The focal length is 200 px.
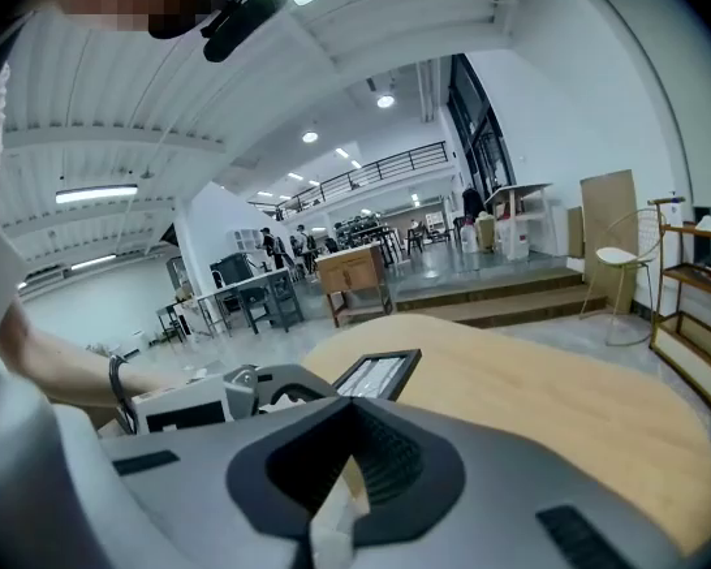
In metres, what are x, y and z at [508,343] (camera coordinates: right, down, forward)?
(0.391, 0.143, 0.414)

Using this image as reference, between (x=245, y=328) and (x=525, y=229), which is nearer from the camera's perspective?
(x=525, y=229)

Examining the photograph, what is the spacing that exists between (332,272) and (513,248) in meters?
1.949

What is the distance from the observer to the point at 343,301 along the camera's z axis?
93.36 inches

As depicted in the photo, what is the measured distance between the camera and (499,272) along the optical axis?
1.726 metres

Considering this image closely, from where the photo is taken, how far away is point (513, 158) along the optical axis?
2205 millimetres

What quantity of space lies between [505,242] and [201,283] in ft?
15.841

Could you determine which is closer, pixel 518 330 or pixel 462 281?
pixel 518 330

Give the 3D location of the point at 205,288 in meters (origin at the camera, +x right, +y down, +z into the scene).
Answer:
(-2.806, 0.033, 3.145)

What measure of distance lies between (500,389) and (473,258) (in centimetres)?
262.1

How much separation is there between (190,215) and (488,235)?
520.2 cm

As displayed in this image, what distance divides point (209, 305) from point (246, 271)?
0.979 meters

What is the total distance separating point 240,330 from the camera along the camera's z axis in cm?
308.2

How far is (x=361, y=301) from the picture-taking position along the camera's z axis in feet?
7.464

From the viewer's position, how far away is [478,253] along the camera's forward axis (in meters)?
2.720

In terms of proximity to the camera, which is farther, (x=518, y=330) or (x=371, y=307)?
(x=371, y=307)

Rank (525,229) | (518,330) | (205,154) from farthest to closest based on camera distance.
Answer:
(205,154), (525,229), (518,330)

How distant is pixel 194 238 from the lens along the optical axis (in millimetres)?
3068

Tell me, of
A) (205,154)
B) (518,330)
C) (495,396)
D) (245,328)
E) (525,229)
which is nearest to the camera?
(495,396)

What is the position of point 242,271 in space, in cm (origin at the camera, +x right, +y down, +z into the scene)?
(-215.7, -27.3, 347.2)

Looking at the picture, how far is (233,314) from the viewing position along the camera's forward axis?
10.454 feet

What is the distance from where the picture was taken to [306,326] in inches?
96.45

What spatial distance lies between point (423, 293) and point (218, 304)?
317.8 cm
